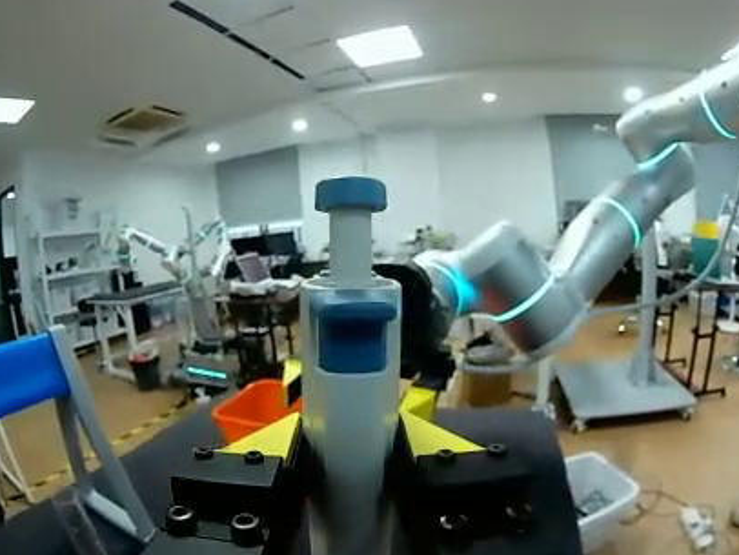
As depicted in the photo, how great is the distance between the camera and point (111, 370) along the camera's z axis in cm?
288.9

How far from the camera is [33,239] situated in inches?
127.56

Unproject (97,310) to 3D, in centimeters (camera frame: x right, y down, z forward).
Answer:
(-246.3, 31.1, 288.3)

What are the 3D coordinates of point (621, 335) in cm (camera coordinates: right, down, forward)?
(236.0, 54.7, 303.4)

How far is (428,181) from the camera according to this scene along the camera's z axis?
5.08 m

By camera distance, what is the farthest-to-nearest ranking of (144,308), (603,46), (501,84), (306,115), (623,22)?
(144,308), (306,115), (501,84), (603,46), (623,22)

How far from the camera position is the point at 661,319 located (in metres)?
3.06

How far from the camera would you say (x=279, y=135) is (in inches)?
194.30

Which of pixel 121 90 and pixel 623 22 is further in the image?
pixel 121 90

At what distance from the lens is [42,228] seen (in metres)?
3.32

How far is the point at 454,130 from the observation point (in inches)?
192.88

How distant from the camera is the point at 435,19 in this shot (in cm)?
238.2

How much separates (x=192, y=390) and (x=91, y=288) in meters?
2.66

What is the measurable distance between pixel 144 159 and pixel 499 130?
4986 mm

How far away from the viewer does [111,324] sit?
4.05m

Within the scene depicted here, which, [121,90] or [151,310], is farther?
[151,310]

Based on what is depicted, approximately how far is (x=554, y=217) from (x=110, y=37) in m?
5.24

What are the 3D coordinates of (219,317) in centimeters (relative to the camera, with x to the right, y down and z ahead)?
(-131.6, 35.8, 321.7)

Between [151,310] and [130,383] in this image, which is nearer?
[130,383]

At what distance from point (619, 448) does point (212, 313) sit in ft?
9.46

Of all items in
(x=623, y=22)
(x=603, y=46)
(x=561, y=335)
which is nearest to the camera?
(x=561, y=335)

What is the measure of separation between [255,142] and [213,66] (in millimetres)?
2493

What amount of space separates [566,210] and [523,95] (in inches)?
66.08
